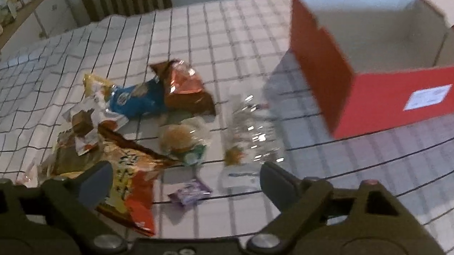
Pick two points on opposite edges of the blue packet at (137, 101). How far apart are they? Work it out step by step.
True size: about 4.4 cm
Opposite edges: (134, 85), (140, 115)
Apparent size = sqrt((140 - 134)^2 + (115 - 85)^2) = 31 px
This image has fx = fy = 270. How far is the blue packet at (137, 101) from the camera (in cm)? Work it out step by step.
Depth = focal length * true size / apparent size = 270 * 4.4 / 31 = 38.3 cm
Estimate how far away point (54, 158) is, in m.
0.339
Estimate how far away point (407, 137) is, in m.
0.262
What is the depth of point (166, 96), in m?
0.317
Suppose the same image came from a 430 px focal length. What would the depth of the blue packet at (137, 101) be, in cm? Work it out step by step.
Depth = focal length * true size / apparent size = 430 * 4.4 / 31 = 61.0 cm
